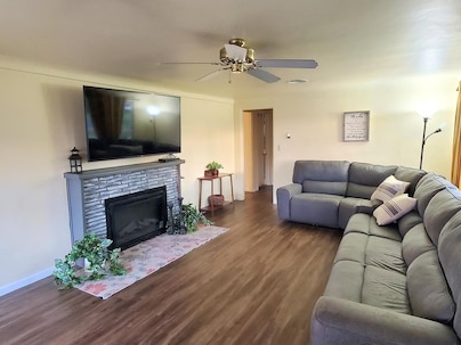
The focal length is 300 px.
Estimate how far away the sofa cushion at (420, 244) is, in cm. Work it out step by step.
Endpoints: (402, 257), (431, 241)
Physical size ≈ 25.6 cm
Size in the image = √((431 − 402)² + (257 − 241)²) = 33 px
Distance from the camera = focal length × physical size / size in the image = 300 × 25.6 / 33 = 232.7 cm
